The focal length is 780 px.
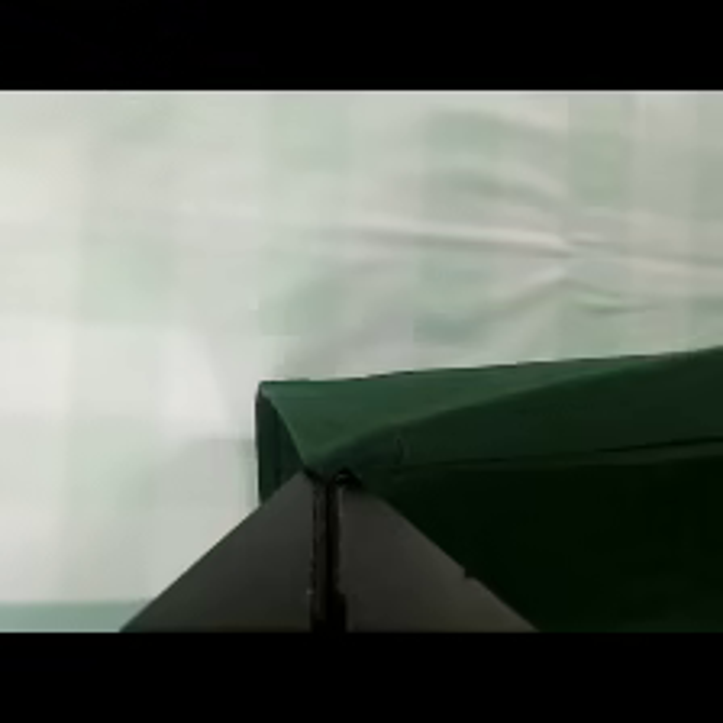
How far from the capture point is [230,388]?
34.6 cm

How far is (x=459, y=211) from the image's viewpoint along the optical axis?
1.245 feet

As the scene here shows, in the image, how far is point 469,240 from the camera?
38.0 cm

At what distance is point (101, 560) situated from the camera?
1.076 feet

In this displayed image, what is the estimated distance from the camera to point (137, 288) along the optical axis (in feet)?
1.105

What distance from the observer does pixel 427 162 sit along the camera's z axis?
37.6cm

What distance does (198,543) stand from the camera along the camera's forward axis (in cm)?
34.0

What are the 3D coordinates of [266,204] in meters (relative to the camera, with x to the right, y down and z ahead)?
(-0.032, -0.077, 0.354)

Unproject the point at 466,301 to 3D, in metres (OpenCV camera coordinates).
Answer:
(0.063, -0.035, 0.379)

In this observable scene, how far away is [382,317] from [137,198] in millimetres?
123

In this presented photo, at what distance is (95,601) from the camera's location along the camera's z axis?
0.327m

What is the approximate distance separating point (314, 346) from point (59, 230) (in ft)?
0.398

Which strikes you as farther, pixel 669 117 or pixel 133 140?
pixel 669 117

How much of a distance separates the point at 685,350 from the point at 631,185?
92 mm

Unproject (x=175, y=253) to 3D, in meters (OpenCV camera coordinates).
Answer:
(-0.071, -0.053, 0.342)

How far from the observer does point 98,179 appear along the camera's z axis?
1.097 ft

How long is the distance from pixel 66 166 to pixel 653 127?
0.975ft

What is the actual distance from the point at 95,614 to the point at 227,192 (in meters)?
0.192

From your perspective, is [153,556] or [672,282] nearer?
[153,556]

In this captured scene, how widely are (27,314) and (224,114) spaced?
0.407 ft
